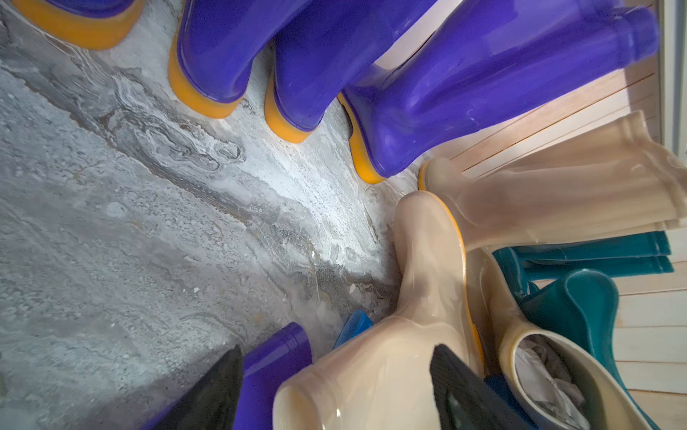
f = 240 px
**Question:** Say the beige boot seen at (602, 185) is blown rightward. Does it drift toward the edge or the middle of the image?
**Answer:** the edge

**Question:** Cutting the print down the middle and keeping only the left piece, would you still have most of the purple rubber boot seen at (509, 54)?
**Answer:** no

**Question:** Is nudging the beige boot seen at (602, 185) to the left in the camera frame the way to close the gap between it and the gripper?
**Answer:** yes

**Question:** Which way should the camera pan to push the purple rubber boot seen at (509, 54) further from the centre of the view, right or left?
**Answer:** left

